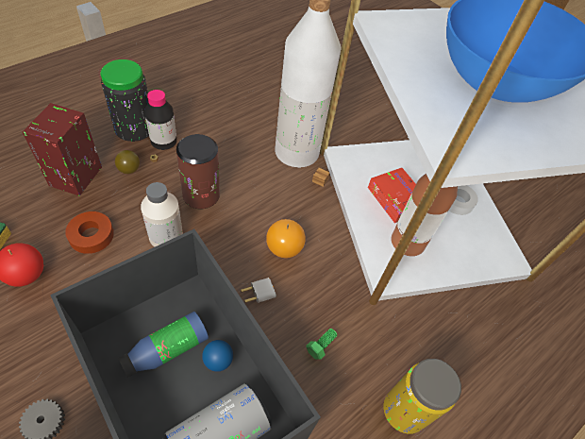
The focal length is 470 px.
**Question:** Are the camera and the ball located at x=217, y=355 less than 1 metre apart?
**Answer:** yes

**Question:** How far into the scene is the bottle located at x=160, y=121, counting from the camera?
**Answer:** 0.842 metres

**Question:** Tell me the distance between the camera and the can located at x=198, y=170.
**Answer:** 0.739 metres

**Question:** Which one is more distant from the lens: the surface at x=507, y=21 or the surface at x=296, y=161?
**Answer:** the surface at x=296, y=161

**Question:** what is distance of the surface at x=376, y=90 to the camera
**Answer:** 1.071 metres

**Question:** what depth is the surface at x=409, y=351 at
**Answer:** 0.703 metres

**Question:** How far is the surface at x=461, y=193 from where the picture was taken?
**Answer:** 0.874 metres

